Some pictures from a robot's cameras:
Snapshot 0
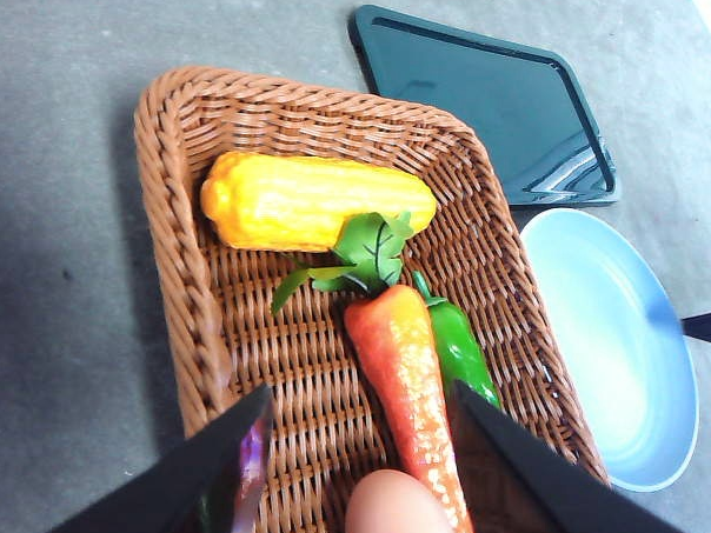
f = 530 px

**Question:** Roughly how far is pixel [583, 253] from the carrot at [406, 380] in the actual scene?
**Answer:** about 26.5 centimetres

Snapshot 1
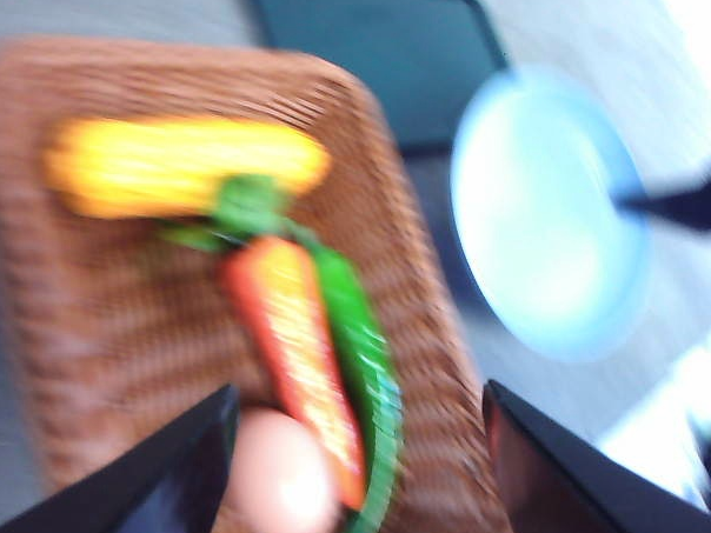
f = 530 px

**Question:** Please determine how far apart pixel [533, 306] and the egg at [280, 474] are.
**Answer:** about 27.1 centimetres

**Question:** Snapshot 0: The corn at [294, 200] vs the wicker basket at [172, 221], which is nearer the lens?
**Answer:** the wicker basket

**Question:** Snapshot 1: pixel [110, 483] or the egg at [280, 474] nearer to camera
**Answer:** pixel [110, 483]

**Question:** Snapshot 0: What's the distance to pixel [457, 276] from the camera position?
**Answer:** about 31.4 centimetres

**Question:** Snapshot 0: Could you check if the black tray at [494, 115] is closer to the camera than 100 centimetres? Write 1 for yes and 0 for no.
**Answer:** 1

